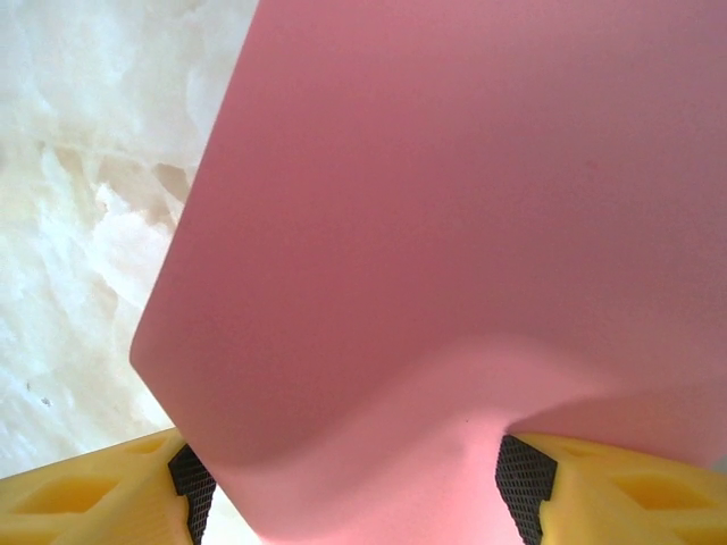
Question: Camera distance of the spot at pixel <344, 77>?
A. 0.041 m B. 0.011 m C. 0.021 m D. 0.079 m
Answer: D

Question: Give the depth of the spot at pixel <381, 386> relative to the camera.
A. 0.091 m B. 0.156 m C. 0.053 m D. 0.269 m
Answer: A

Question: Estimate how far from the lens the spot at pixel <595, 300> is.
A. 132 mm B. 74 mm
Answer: B

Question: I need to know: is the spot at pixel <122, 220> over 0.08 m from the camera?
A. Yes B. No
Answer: A

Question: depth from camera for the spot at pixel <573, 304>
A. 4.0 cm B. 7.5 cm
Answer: B

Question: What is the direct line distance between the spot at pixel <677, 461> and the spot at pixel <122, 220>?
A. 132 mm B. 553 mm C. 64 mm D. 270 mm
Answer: A

